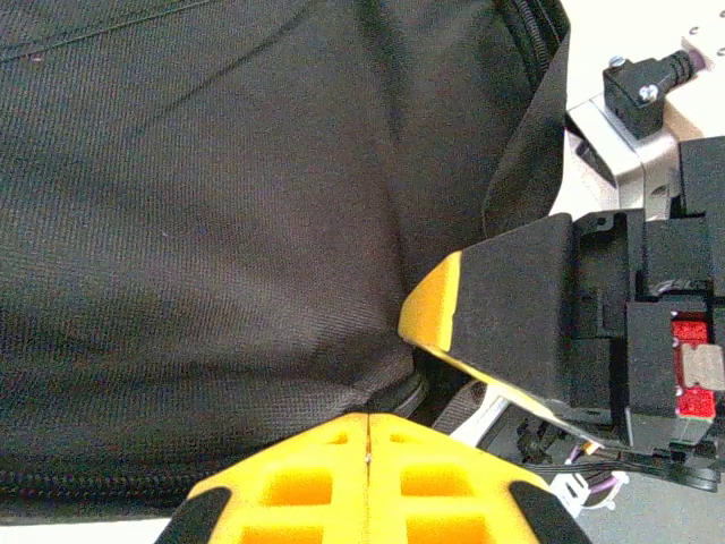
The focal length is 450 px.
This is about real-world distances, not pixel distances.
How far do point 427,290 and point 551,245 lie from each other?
0.044 meters

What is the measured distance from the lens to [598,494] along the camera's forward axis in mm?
393

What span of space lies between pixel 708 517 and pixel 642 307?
20.29 inches

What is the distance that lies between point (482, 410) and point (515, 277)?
239 millimetres

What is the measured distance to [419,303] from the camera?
0.522ft

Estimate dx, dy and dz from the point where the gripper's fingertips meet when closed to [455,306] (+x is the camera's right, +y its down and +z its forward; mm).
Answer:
(28, -23, 48)

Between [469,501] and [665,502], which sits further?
[665,502]

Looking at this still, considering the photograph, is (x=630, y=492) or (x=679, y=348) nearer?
(x=679, y=348)

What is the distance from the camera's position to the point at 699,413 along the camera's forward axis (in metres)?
0.089

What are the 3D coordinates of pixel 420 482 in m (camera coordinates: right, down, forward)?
(0.009, 0.035, 0.073)

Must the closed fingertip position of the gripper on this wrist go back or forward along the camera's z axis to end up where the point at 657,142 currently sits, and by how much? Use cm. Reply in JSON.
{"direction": "forward", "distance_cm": 5.7}

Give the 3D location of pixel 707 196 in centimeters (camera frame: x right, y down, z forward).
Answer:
(7.9, -1.7, 10.1)

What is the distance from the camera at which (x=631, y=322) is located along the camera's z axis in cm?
10.0

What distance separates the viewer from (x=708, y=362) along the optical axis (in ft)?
0.300

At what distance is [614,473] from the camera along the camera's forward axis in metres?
0.407

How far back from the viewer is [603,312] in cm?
12.4

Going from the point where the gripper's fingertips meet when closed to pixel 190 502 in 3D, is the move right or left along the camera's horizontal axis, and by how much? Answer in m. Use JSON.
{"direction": "left", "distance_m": 0.026}

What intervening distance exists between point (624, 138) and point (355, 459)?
5.83 inches

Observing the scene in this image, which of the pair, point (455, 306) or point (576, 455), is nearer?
point (455, 306)

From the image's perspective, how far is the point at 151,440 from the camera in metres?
0.110

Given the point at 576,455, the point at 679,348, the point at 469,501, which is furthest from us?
the point at 576,455

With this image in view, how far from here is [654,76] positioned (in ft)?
0.497

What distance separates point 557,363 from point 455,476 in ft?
0.195

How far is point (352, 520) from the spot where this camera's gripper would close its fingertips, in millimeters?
37

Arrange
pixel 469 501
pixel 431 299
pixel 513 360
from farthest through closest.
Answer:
pixel 431 299, pixel 513 360, pixel 469 501

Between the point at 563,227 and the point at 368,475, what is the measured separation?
10.0 centimetres

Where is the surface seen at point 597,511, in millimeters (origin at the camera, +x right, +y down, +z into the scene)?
(207, 215, 391)
